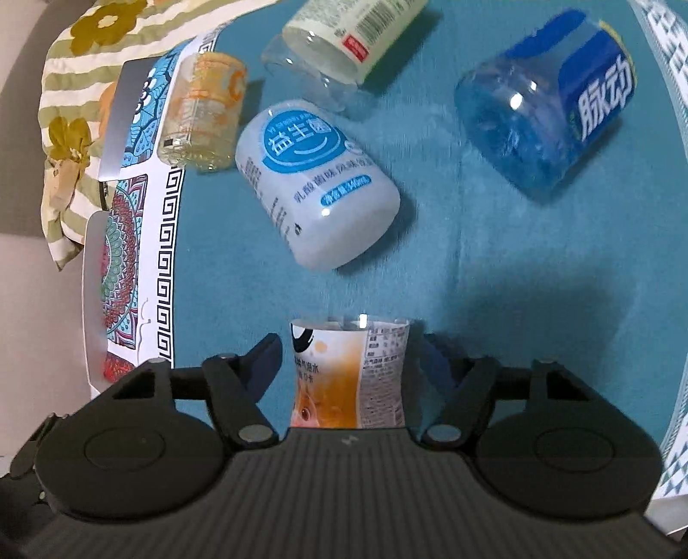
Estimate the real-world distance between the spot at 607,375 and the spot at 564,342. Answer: 3.8 cm
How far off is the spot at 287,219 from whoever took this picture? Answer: 13.8 cm
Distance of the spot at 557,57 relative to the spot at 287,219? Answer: 14.0 cm
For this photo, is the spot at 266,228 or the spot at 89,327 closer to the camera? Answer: the spot at 266,228
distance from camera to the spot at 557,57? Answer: 9.1 cm
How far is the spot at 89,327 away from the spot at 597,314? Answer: 44.4 cm
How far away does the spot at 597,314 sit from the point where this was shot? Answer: 13.4 cm
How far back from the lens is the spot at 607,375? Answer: 12.8 cm
